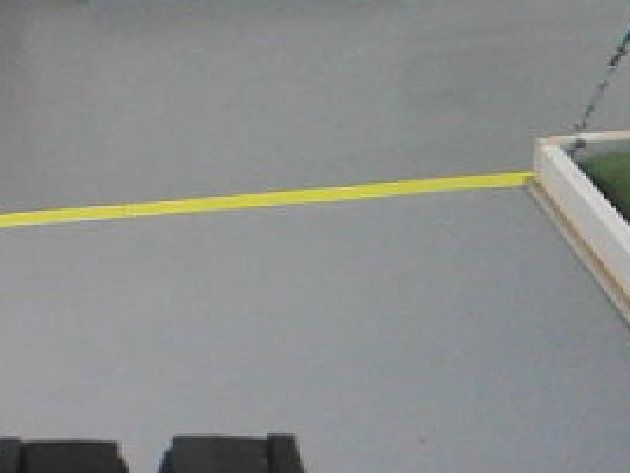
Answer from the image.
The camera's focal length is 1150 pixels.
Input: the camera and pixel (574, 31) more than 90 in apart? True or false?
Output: True
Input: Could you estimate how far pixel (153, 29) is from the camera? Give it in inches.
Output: Maybe 118.7 in.
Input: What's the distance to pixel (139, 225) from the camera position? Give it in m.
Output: Close to 2.039 m.
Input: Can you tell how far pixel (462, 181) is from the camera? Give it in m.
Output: Looks like 2.169 m.
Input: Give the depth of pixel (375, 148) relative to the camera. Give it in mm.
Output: About 2306 mm.
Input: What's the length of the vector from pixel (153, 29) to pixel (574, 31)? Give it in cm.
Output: It's about 104.4 cm.
